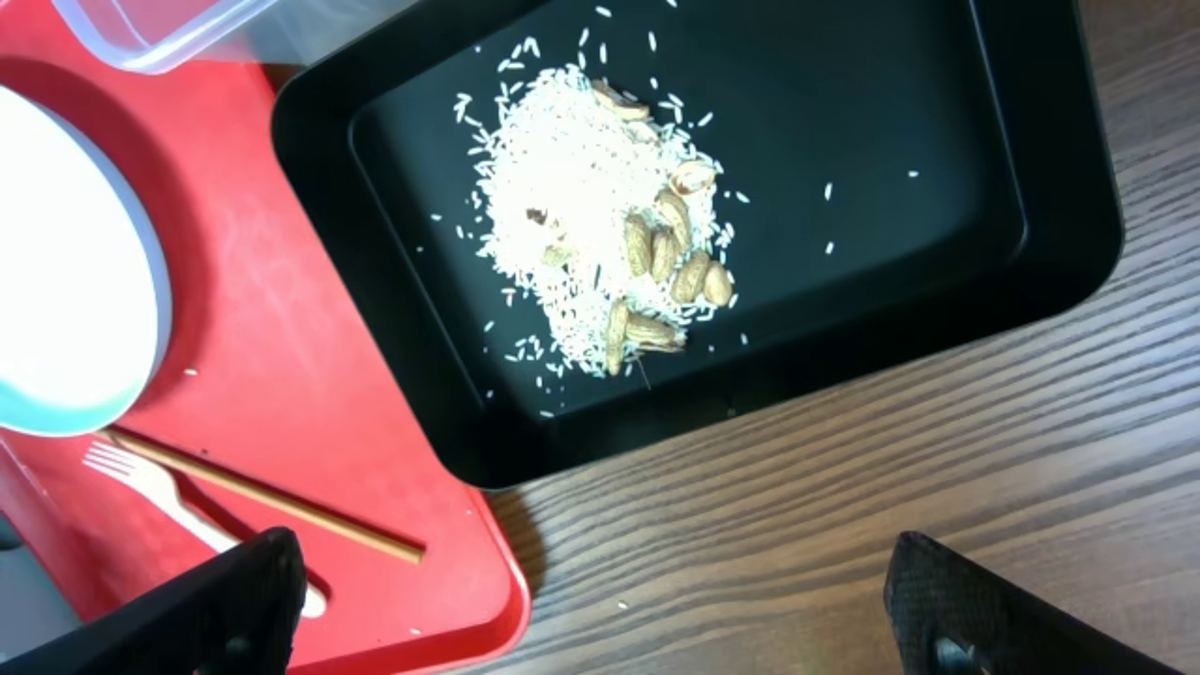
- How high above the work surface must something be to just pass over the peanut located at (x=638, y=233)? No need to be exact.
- 2 cm
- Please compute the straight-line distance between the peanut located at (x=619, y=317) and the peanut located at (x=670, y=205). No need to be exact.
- 5 cm
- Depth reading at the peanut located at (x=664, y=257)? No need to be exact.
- 26 cm
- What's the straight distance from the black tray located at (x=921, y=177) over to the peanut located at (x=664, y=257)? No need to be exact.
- 11 cm
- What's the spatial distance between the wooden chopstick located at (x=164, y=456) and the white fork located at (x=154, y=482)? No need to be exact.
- 2 cm
